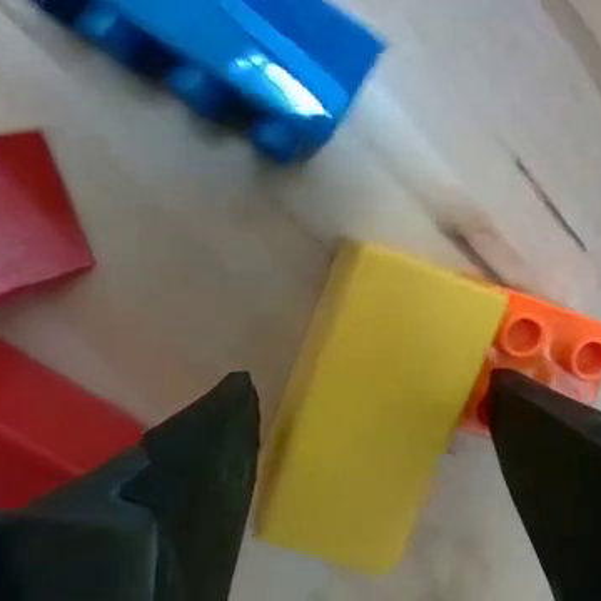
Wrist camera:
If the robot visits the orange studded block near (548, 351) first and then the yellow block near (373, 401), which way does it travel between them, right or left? left
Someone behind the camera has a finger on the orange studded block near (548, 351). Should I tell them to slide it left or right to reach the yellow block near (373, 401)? left
